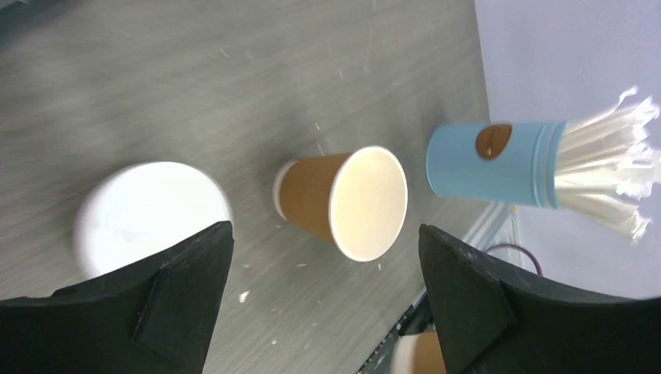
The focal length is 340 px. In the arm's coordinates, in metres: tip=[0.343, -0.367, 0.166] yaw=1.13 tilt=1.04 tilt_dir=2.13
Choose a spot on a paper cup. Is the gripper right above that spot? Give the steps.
Paper cup: at (341, 192)
Where the gripper would land: (210, 207)
Gap right in the image ≈ 0.065 m
Gap up in the image ≈ 0.011 m
Image right, in the arm's axes = (cos(yaw), sin(yaw)) = (cos(1.13), sin(1.13)) = (0.427, 0.904)
Image up, in the arm's axes = (-sin(yaw), cos(yaw)) = (-0.904, 0.427)
Move = gap right × image right + gap up × image up = 0.065 × (0.427, 0.904) + 0.011 × (-0.904, 0.427) = (0.018, 0.063) m
Goal = tip + move = (0.343, -0.367) + (0.018, 0.063) = (0.361, -0.304) m
Distance to move = √(0.018² + 0.063²) = 0.066 m
Lined up (within 0.02 m)? 0.066 ≥ 0.02, so no
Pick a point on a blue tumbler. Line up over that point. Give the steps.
Blue tumbler: at (489, 160)
Where the gripper would land: (210, 207)
Gap right in the image ≈ 0.314 m
Gap up in the image ≈ 0.039 m
Image right, in the arm's axes = (cos(yaw), sin(yaw)) = (cos(1.13), sin(1.13)) = (0.427, 0.904)
Image up, in the arm's axes = (-sin(yaw), cos(yaw)) = (-0.904, 0.427)
Move = gap right × image right + gap up × image up = 0.314 × (0.427, 0.904) + 0.039 × (-0.904, 0.427) = (0.099, 0.301) m
Goal = tip + move = (0.343, -0.367) + (0.099, 0.301) = (0.442, -0.066) m
Distance to move = √(0.099² + 0.301²) = 0.317 m
Lined up already (within 0.02 m)? 0.317 ≥ 0.02, so no
